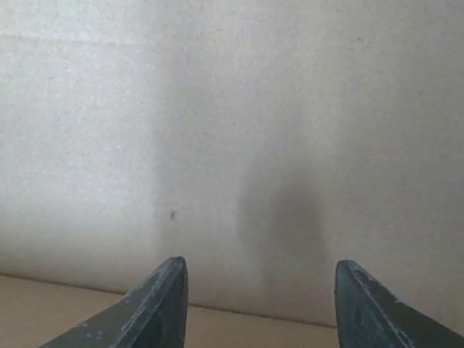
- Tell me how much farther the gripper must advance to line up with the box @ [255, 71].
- 0.055 metres
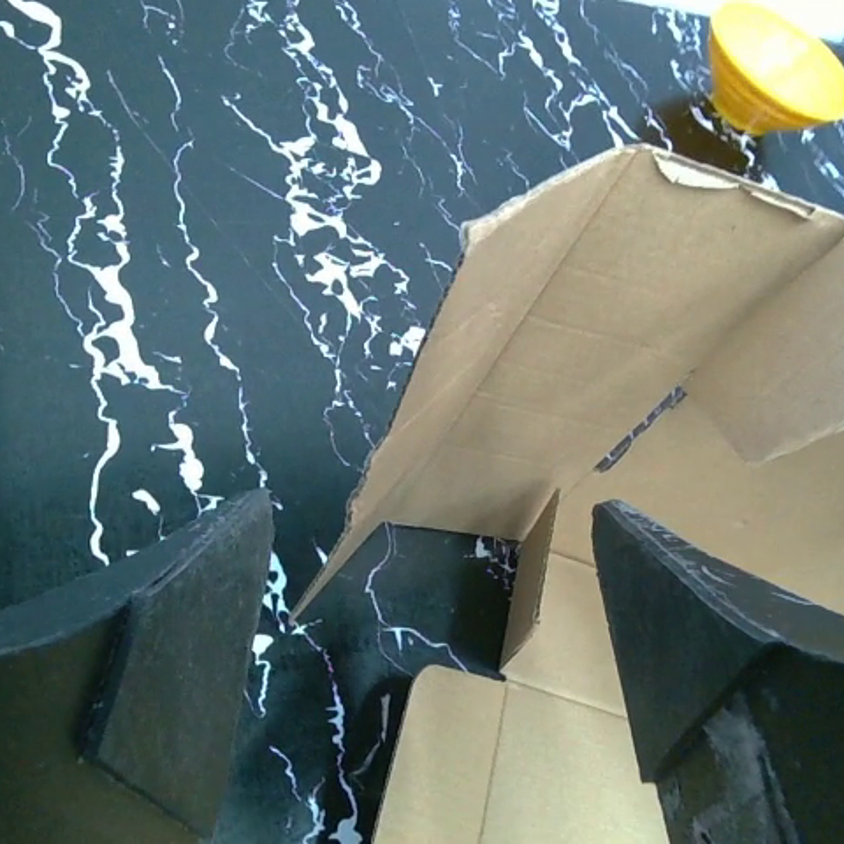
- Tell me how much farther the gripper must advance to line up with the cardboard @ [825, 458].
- 0.059 metres
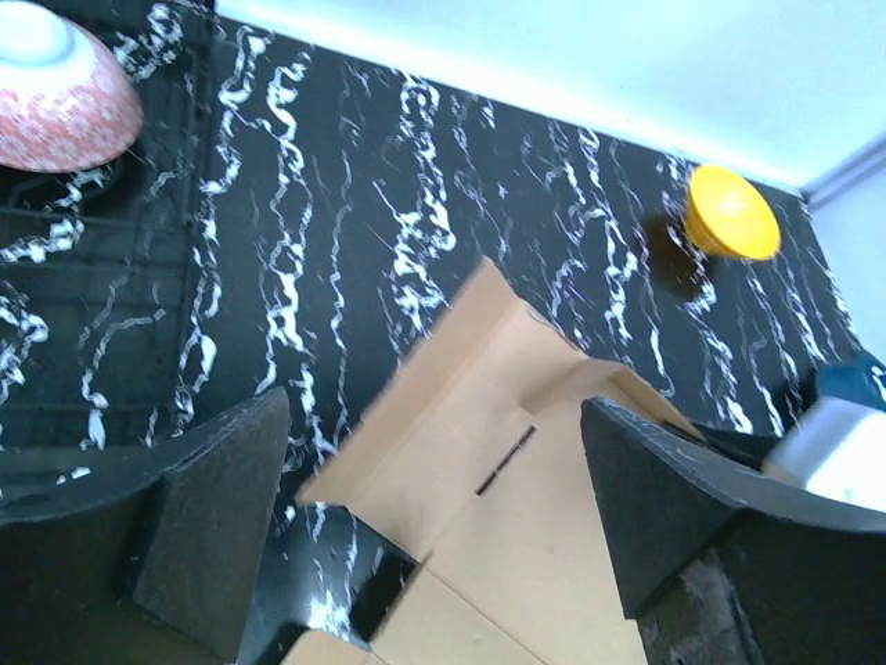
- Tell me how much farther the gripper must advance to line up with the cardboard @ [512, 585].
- 0.025 metres
